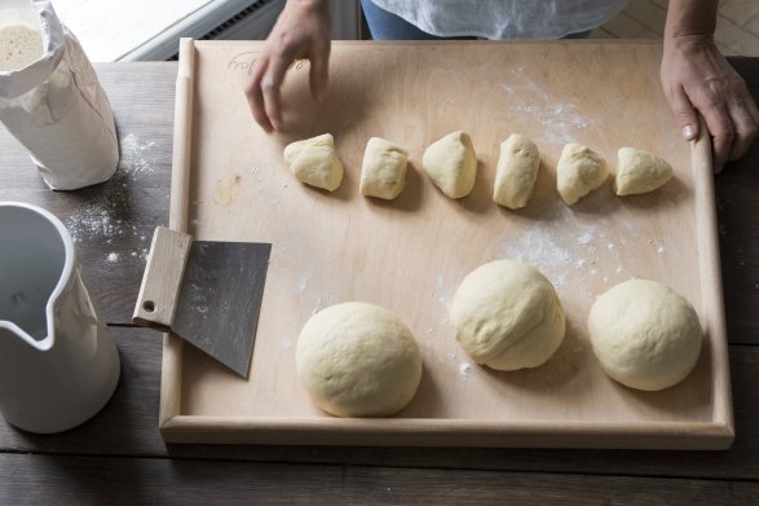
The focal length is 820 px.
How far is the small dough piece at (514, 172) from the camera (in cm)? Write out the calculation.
Edges: (522, 135), (509, 209)
Actual size ≈ 10.5 cm
Apparent size = √((522 − 509)² + (209 − 135)²) = 75 px
Depth = focal length × actual size ÷ apparent size = 820 × 10.5 ÷ 75 = 114.8 cm
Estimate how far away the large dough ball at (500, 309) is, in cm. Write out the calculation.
Edges: (449, 316), (565, 316)
Actual size ≈ 14.3 cm
Apparent size = 565 − 449 = 116 px
Depth = focal length × actual size ÷ apparent size = 820 × 14.3 ÷ 116 = 101.1 cm
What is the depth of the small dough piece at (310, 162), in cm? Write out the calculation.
Edges: (285, 162), (342, 162)
Actual size ≈ 8.1 cm
Apparent size = 342 − 285 = 57 px
Depth = focal length × actual size ÷ apparent size = 820 × 8.1 ÷ 57 = 116.5 cm
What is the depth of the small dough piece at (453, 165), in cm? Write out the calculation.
Edges: (455, 131), (455, 199)
Actual size ≈ 9.6 cm
Apparent size = 199 − 131 = 68 px
Depth = focal length × actual size ÷ apparent size = 820 × 9.6 ÷ 68 = 115.8 cm
